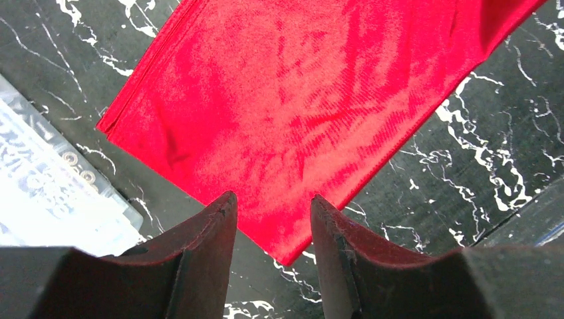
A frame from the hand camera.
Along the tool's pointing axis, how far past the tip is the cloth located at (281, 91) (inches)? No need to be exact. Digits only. 5
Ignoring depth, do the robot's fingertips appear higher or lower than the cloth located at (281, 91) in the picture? Lower
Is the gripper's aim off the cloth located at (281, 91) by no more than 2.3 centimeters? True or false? False
